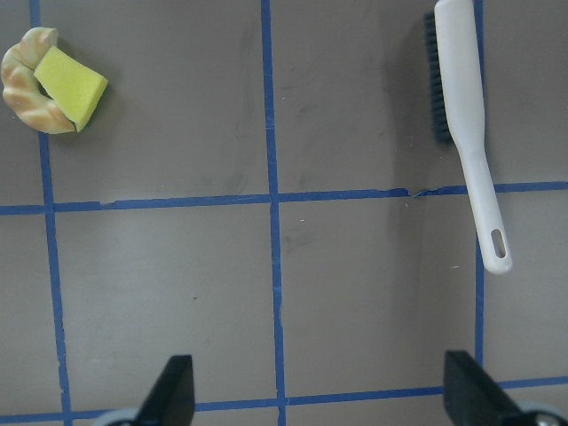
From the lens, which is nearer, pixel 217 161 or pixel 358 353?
pixel 217 161

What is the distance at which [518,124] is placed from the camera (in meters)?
0.466

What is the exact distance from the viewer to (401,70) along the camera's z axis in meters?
0.453

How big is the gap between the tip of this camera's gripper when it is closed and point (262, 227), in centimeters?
30.7

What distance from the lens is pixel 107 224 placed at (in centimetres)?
45.1

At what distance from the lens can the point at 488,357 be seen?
0.491 meters

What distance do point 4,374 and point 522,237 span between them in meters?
0.613

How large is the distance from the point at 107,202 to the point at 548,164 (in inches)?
19.69

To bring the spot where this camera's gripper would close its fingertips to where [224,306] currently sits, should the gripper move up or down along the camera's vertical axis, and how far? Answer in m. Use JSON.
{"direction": "down", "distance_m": 0.050}

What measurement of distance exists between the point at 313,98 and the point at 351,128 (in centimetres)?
5.2

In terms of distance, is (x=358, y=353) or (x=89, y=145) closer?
(x=89, y=145)

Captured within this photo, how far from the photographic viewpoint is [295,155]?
45.5 cm

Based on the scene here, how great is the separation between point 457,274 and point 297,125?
0.254m

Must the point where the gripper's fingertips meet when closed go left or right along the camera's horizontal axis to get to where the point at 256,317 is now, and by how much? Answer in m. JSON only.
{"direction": "left", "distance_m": 0.049}

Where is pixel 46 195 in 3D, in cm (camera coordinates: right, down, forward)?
(-26.3, -1.6, 44.4)

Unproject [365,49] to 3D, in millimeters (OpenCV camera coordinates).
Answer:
(83, -176, 448)

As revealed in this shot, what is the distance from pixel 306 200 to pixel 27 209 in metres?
0.304

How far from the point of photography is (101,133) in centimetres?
44.2

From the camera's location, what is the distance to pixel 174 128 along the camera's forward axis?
44.5cm

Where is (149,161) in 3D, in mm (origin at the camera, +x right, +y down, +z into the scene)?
(-152, -54, 447)

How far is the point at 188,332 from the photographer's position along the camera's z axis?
1.533 ft

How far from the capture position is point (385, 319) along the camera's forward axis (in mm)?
479

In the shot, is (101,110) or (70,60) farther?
(101,110)

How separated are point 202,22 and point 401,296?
0.376 m

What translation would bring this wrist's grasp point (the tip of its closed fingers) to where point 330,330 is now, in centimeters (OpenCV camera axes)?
(3.7, 8.0, 31.7)
